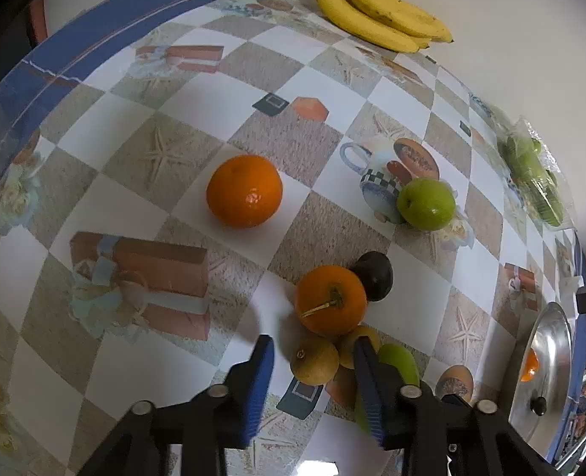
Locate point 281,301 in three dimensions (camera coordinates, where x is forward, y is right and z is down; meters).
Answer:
(0.141, -0.006, 0.035)

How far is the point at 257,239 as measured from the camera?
0.149m

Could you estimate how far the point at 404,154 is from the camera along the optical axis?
0.668 ft

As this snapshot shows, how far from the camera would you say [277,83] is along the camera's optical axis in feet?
0.626

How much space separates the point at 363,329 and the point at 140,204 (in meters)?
0.148

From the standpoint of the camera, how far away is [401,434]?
54 millimetres

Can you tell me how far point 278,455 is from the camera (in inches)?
4.32

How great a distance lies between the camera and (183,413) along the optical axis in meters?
0.063

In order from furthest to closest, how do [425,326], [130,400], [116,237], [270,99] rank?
[270,99] → [425,326] → [116,237] → [130,400]

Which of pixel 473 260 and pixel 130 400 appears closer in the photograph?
pixel 130 400

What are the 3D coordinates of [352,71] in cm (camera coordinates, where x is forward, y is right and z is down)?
(22.3, 5.6, -17.3)

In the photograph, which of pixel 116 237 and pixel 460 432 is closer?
pixel 460 432

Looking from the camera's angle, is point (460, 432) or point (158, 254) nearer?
point (460, 432)

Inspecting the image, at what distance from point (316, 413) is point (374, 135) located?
209mm

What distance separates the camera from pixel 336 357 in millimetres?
119

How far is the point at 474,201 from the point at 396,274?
138 mm

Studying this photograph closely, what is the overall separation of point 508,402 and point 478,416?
18.2cm

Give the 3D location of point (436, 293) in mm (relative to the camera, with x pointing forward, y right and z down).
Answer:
(170, 107, 39)

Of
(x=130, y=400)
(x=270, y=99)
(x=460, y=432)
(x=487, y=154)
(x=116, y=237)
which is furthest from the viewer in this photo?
(x=487, y=154)

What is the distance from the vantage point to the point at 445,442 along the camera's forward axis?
43 millimetres

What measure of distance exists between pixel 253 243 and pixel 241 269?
0.053 ft

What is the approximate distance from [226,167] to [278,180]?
0.027 meters

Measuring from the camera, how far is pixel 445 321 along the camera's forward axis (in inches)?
6.52
